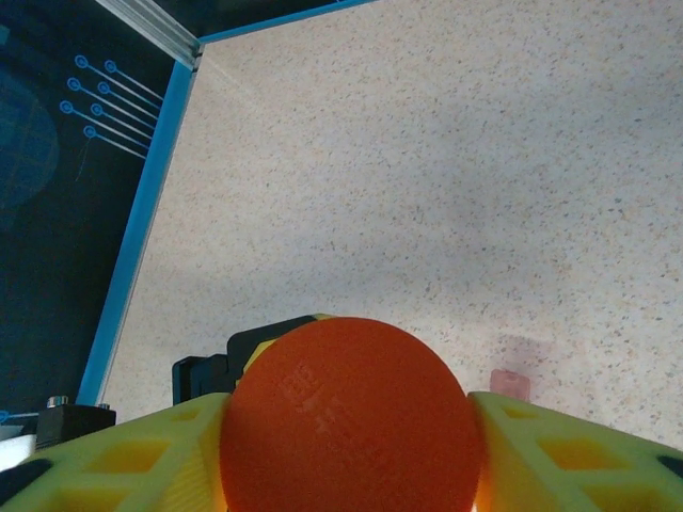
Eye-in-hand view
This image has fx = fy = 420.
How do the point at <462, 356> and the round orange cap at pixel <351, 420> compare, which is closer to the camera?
The round orange cap at pixel <351, 420>.
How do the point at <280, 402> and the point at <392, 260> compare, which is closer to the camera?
The point at <280, 402>.
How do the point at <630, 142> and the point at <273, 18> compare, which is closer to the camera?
The point at <630, 142>.
